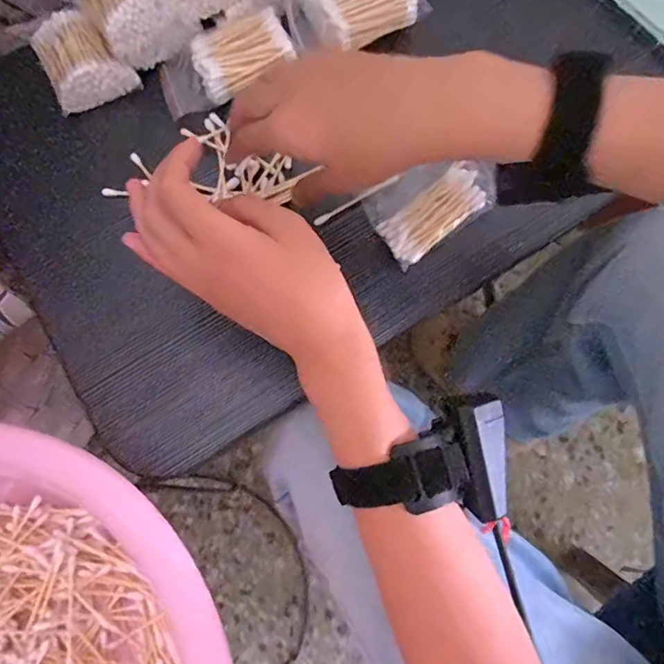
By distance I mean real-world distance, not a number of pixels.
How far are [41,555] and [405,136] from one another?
346 mm

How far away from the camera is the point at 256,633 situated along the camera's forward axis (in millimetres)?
724

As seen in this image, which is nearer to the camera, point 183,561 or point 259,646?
point 183,561

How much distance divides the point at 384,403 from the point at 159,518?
136 millimetres

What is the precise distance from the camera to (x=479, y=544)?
0.284 m

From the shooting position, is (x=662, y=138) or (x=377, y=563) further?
(x=377, y=563)

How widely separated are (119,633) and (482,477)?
0.261 meters

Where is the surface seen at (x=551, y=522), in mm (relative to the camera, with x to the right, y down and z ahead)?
(342, 299, 796)

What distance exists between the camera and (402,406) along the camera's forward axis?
0.367 metres

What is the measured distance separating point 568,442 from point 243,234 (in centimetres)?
73.0

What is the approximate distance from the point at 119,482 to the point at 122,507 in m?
0.014

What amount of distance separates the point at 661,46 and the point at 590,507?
63.6 centimetres

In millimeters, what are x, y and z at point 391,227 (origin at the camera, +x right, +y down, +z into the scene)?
(41, -71, 346)

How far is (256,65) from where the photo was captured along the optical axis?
1.221ft

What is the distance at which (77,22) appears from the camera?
381 millimetres

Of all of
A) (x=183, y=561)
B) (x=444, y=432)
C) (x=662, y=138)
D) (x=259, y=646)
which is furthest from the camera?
(x=259, y=646)

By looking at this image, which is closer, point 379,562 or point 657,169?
point 657,169

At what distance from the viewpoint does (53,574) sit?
326 mm

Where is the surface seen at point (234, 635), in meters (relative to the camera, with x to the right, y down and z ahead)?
(-0.144, 0.446, 0.727)

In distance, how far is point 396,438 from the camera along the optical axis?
0.263m

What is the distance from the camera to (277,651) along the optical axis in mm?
712

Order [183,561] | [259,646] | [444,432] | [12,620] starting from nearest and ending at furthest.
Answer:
[183,561] → [444,432] → [12,620] → [259,646]

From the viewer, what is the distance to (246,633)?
28.52 inches
